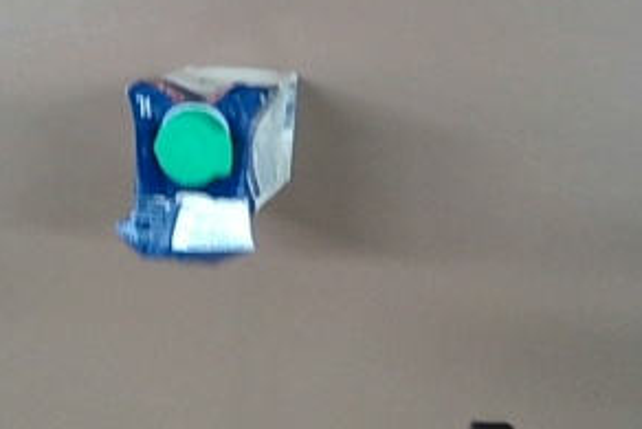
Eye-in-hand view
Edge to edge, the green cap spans 0.034 m.
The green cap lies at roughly 0.366 m from the camera.
